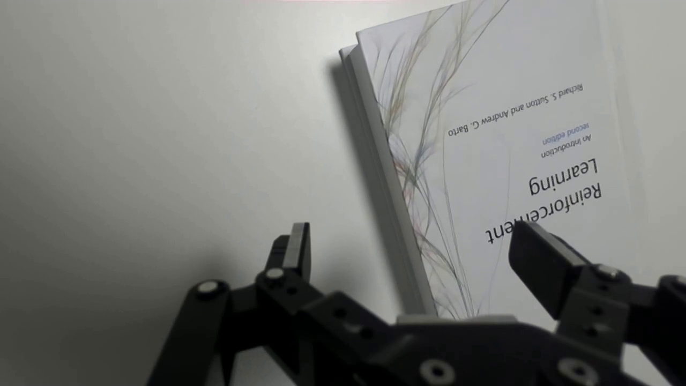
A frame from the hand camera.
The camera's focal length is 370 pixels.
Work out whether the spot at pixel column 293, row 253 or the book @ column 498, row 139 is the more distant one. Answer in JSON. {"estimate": "book @ column 498, row 139"}
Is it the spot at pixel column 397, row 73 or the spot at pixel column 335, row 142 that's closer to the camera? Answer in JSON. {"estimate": "spot at pixel column 397, row 73"}
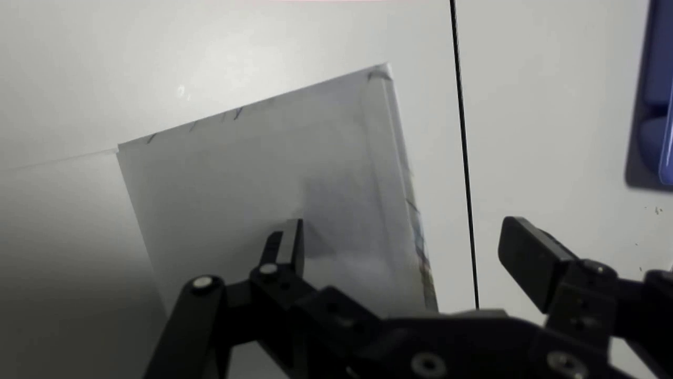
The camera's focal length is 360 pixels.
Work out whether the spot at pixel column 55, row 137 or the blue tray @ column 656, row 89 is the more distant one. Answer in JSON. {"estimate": "blue tray @ column 656, row 89"}
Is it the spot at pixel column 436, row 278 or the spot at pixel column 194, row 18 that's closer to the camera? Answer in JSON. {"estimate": "spot at pixel column 194, row 18"}
